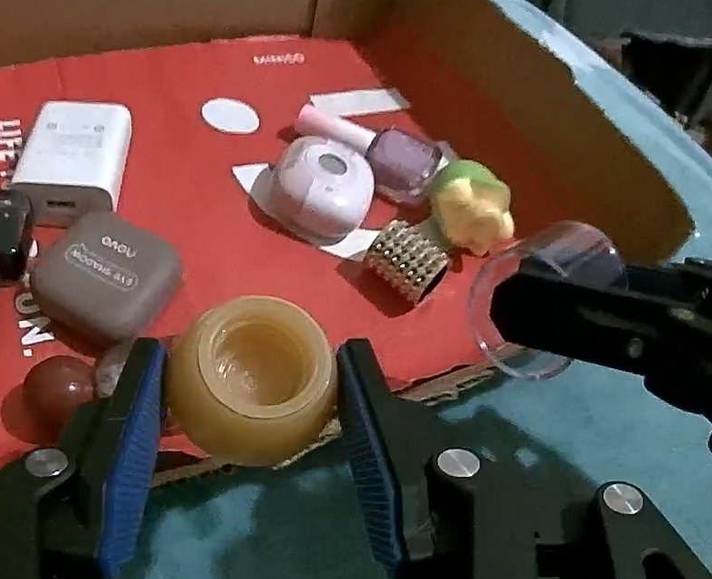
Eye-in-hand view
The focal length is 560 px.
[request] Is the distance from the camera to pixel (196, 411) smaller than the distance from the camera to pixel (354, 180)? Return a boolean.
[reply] true
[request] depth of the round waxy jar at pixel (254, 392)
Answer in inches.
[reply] 4.3 inches
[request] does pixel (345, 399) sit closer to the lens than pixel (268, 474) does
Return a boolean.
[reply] true
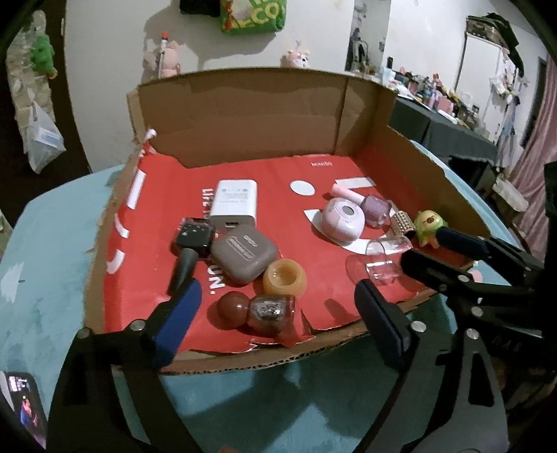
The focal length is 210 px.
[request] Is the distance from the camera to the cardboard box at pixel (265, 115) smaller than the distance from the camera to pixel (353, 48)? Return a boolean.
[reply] true
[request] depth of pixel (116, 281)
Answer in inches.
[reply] 4.9 inches
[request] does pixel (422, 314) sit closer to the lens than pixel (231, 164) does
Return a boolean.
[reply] true
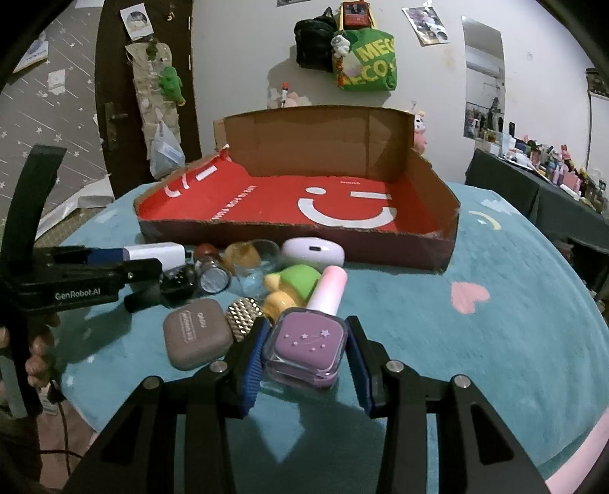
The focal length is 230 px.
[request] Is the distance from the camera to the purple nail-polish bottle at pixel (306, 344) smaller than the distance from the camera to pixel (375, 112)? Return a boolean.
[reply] true
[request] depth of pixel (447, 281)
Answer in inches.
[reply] 7.4 inches
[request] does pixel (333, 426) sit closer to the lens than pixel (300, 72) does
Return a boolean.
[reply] true
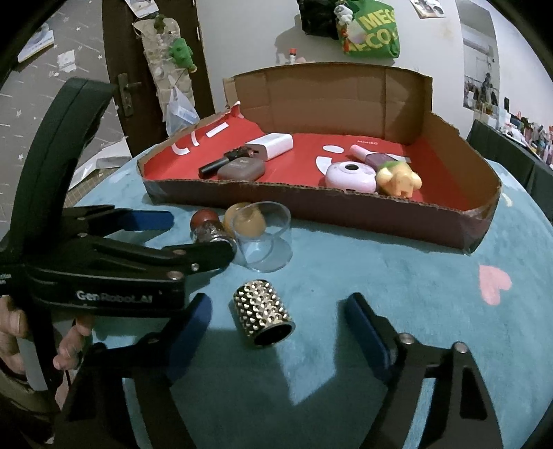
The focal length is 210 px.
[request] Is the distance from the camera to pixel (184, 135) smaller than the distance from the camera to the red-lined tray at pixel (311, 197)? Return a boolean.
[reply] false
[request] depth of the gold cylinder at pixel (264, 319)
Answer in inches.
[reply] 3.7 inches
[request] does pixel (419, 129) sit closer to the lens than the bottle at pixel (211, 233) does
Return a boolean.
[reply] false
